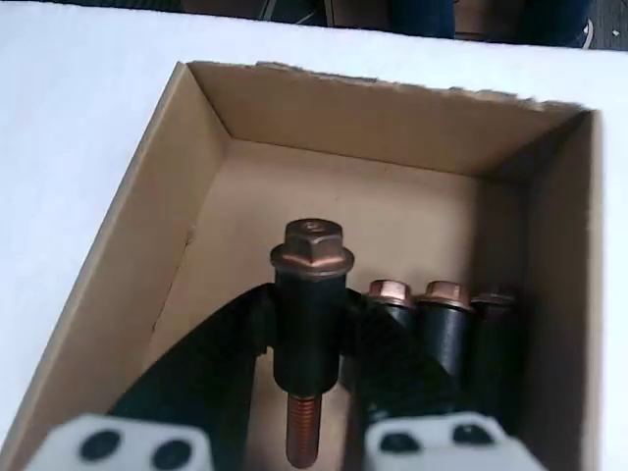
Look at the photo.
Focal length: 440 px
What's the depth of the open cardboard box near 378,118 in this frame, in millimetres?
Approximately 189 millimetres
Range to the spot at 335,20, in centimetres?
Approximately 102.6 centimetres
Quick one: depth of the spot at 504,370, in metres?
Approximately 0.158 metres
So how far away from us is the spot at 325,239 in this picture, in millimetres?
Approximately 121 millimetres
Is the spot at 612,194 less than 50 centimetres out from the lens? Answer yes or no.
Yes
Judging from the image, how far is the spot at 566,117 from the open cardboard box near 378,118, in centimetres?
Approximately 7.1 centimetres
